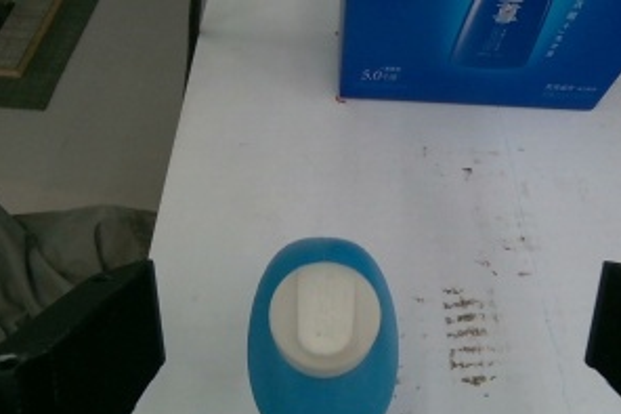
Determine the physical width of the white cap. Use inches.
Answer:
roughly 1.2 inches
Compare the depth of the white cap and the blue box; which is closer to the camera?
Answer:
the white cap
